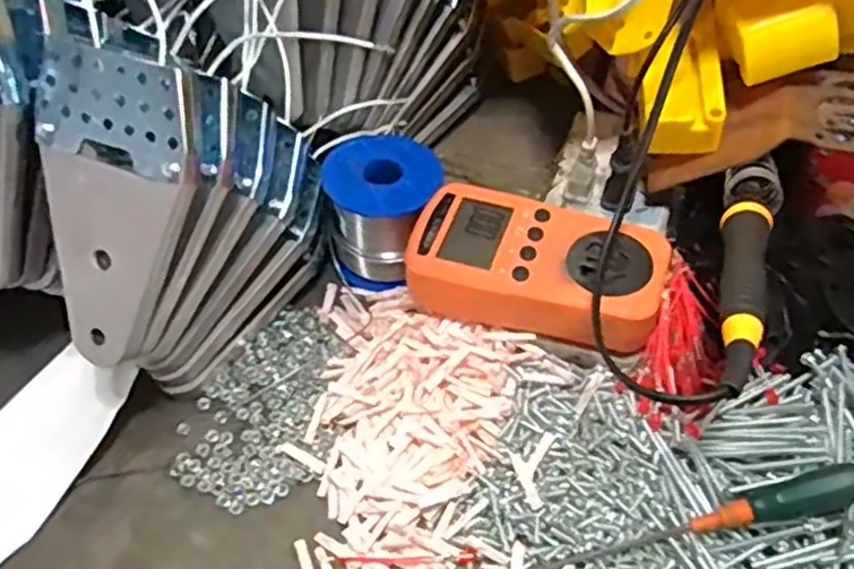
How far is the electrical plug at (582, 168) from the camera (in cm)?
42.6
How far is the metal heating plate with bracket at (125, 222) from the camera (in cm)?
31.2
